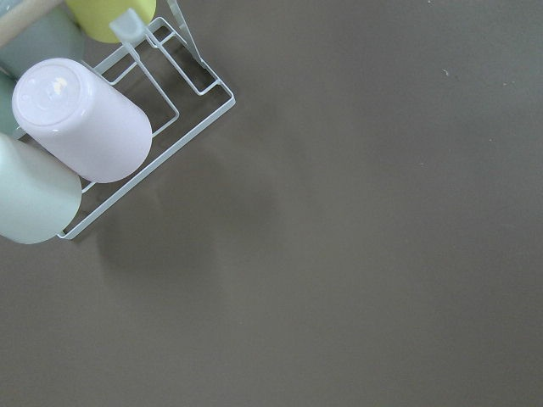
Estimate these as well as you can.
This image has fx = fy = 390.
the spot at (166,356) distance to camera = 37.7 cm.
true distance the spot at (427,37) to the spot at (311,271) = 28.2 cm.
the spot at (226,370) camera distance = 37.1 cm.
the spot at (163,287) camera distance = 39.0 cm.
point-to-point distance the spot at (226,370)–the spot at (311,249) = 14.0 cm.
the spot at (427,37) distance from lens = 42.8 cm.
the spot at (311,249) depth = 38.9 cm.
